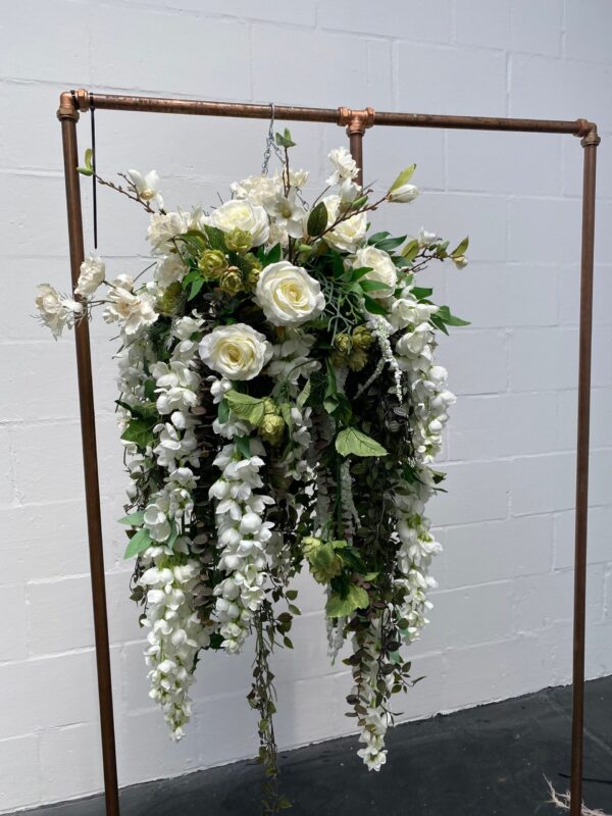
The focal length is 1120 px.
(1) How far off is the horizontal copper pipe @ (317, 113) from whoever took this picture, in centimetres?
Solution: It's roughly 201.2 cm from the lens.
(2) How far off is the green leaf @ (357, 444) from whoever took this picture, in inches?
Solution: Roughly 66.7 in from the viewpoint.
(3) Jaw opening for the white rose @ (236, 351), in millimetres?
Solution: Just about 106 mm.
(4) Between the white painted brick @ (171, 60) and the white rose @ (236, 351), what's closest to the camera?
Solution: The white rose sits closer.
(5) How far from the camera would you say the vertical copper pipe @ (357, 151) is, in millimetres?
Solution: About 2030 mm.
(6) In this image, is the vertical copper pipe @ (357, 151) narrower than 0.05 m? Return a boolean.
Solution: True
